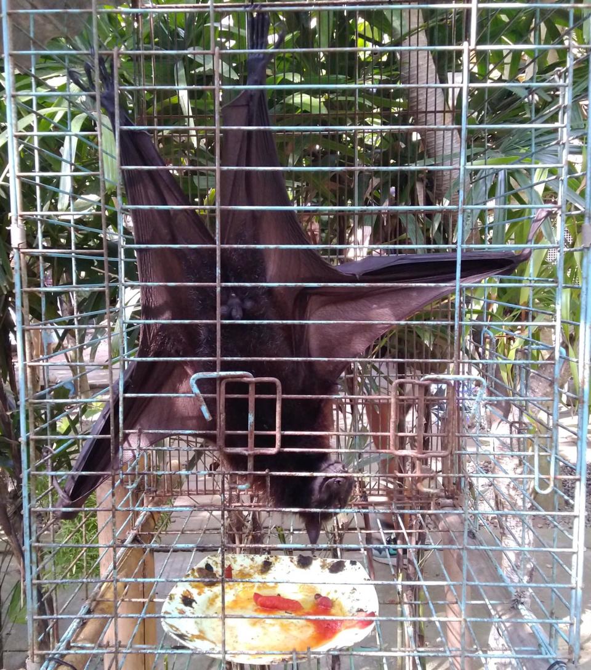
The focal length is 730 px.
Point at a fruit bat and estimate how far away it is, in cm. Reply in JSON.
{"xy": [255, 309], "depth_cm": 77.3}
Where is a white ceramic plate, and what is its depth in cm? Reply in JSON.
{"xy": [270, 624], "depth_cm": 63.9}
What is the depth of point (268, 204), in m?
0.718
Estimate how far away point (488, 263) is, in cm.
62.5
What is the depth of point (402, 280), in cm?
66.7
